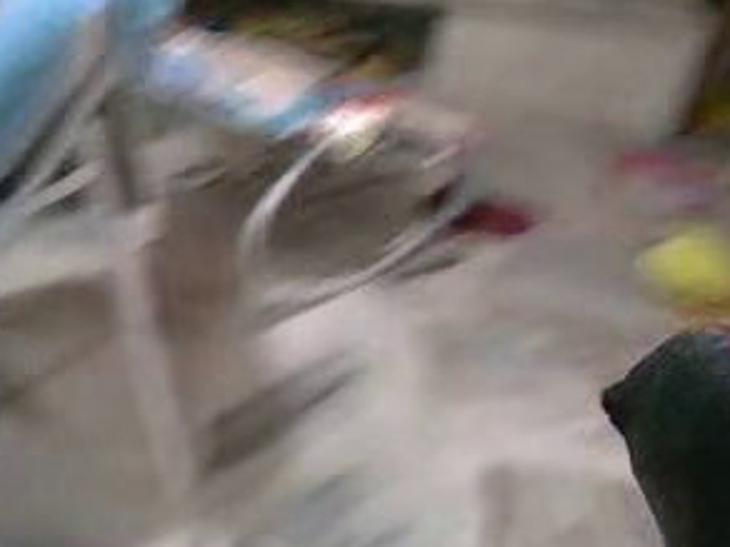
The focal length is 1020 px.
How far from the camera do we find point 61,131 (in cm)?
93.6

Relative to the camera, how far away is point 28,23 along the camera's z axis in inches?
35.24

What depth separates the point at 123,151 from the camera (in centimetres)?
106.9

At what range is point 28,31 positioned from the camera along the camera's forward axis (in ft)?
2.925

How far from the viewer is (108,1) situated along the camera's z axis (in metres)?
0.901
